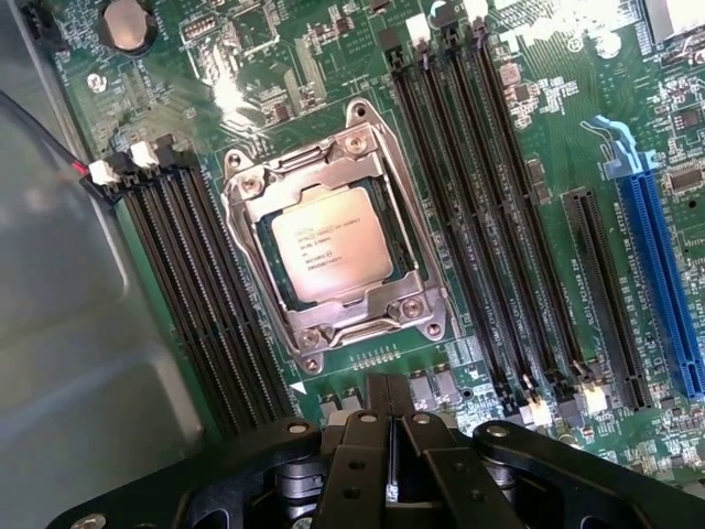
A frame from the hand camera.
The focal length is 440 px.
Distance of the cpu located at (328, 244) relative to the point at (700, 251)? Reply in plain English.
The point at (700, 251) and the cpu located at (328, 244) sit about 0.144 m from each other.
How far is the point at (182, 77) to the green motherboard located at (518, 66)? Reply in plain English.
The estimated distance from the green motherboard located at (518, 66) to the point at (182, 77) is 0.136 m.
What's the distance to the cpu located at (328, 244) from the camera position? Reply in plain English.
The image puts the cpu located at (328, 244) at a depth of 0.177 m.
